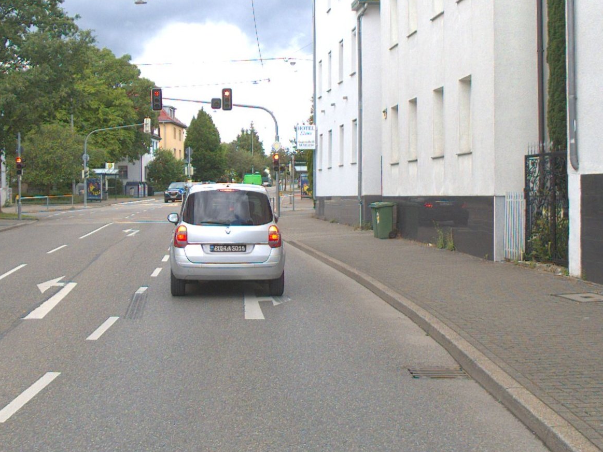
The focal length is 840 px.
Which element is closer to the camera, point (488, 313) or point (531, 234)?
point (488, 313)

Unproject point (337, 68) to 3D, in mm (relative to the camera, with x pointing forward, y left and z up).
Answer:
(31776, -1359, 5723)

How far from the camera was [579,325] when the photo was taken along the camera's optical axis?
8.81m

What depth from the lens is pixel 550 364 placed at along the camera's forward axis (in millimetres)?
7063

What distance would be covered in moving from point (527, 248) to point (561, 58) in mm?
3180

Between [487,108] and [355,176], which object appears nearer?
[487,108]

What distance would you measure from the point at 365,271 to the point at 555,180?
346 cm

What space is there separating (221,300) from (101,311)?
189cm

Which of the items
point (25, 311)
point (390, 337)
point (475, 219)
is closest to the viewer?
point (390, 337)

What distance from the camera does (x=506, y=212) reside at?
51.6 feet

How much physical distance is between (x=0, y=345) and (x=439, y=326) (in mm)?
4530

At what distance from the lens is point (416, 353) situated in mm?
8040

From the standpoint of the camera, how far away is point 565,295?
36.3ft

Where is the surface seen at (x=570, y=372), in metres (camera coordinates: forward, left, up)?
(6.71, -2.10, -1.09)

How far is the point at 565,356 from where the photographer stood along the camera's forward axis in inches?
292

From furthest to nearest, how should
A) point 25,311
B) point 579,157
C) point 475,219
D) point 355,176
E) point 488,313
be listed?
1. point 355,176
2. point 475,219
3. point 579,157
4. point 25,311
5. point 488,313

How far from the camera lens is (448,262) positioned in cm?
1597

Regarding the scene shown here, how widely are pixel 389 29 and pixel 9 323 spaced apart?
16407mm

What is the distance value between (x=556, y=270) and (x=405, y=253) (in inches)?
186

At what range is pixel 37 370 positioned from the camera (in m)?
7.10

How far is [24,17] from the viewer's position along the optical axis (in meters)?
44.4

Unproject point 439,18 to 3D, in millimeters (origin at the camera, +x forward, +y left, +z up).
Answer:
(18942, -3118, 4464)

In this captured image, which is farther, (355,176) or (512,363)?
(355,176)
